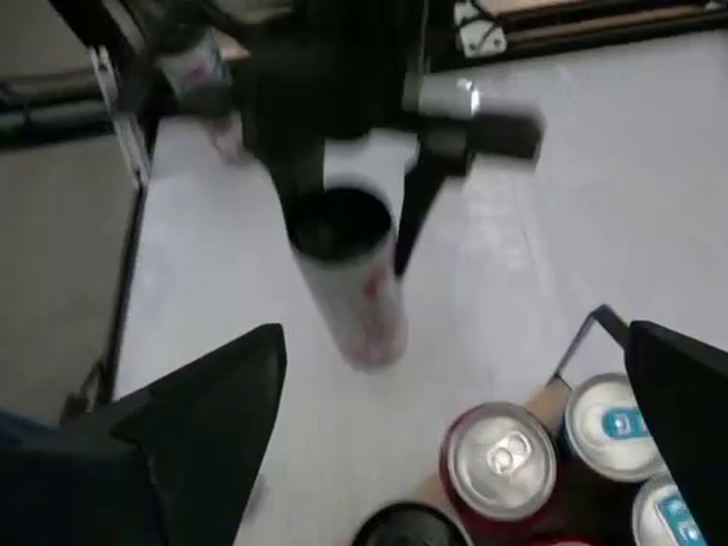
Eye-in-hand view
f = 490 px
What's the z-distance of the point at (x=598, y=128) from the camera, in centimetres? 53.3 cm
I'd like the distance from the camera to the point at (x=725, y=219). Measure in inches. 17.9 in
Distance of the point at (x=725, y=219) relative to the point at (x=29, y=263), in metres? 1.920 m
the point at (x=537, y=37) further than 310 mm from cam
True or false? true
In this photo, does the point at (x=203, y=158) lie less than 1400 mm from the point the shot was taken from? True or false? true
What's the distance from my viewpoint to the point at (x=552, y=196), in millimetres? 504 mm
